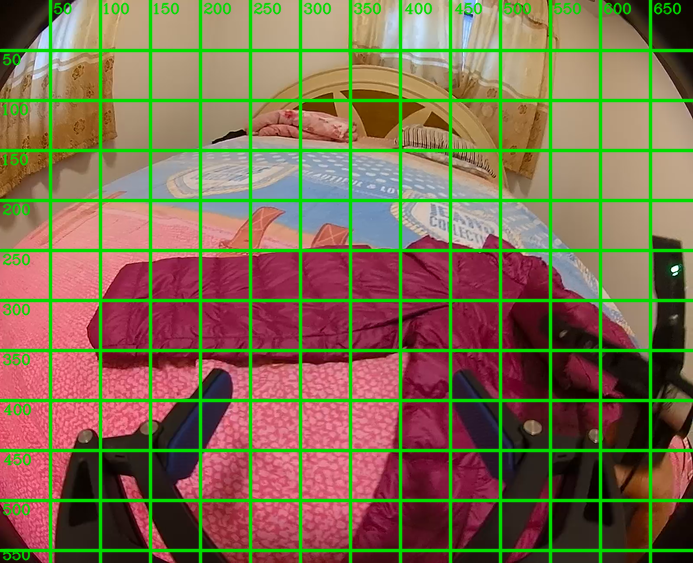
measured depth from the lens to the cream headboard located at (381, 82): 128.9 centimeters
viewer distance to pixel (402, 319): 23.2 centimeters
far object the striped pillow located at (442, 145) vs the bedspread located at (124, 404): the striped pillow
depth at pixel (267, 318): 22.0 centimeters
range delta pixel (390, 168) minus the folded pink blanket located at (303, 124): -29.2 centimeters
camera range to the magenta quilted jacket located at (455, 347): 20.4 centimeters
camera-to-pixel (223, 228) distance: 36.0 centimeters
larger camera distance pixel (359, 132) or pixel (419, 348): pixel (359, 132)
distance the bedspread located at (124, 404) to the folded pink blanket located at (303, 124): 135.8 centimeters
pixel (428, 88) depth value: 124.5 centimeters
